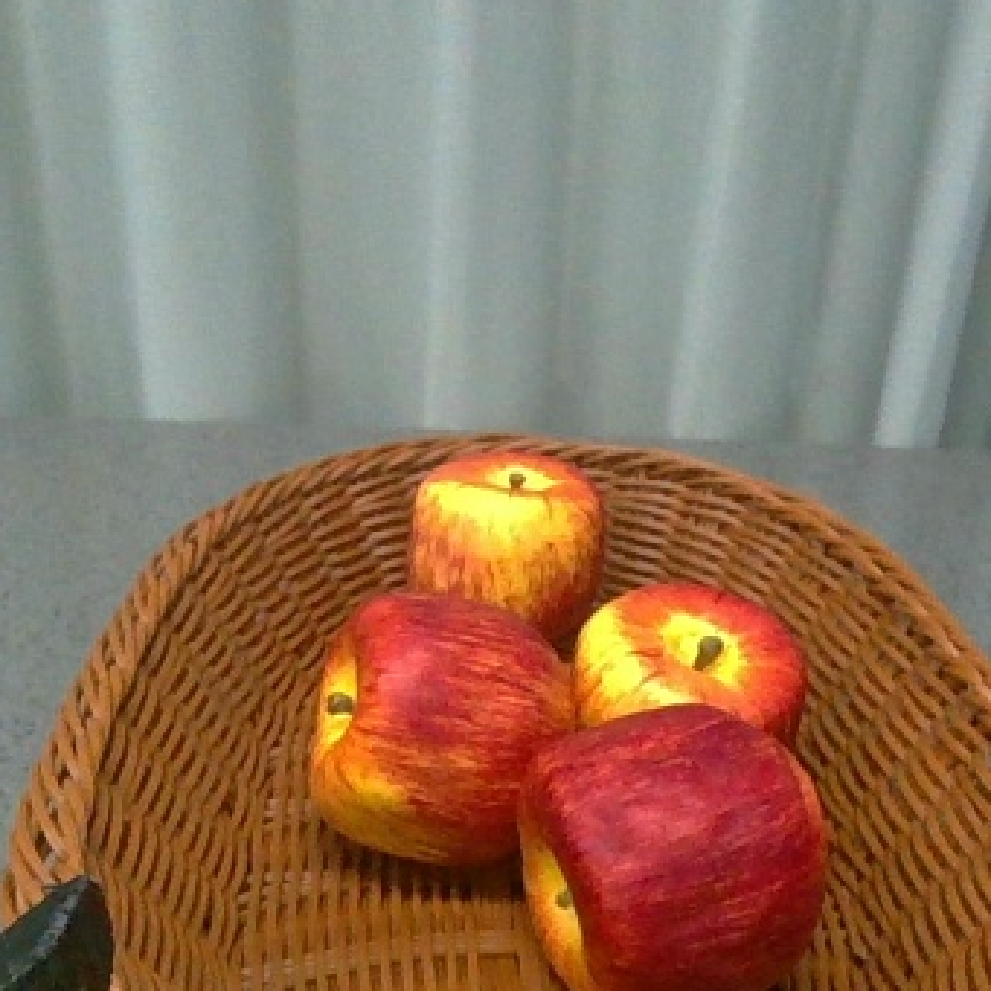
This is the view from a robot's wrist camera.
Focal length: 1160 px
Question: Could you tell me how far to the left or right the basket at 216,815 is from the fingers, in meters?
Answer: left 0.079

Question: How far would the fingers have to move in a straight line to touch the apples at 675,855, in meters? Leave out the unit.
Answer: 0.139

